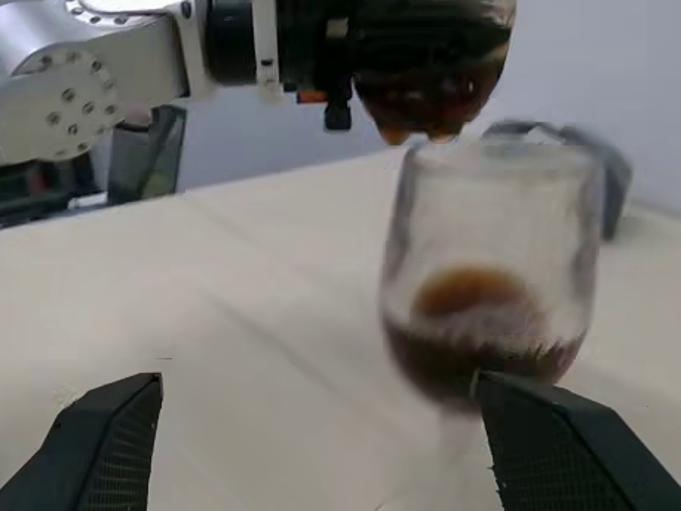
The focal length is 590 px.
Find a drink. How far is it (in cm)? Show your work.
Pixel: (450, 54)
Endpoints: (356, 55), (502, 69)
Size in pixels = sqrt((502 - 356)**2 + (69 - 55)**2) = 147 px
True size ~ 6.2 cm
Depth = focal length * true size / size in pixels = 590 * 6.2 / 147 = 24.9 cm
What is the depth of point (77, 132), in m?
0.26
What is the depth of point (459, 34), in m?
0.24
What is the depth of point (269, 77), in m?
0.27
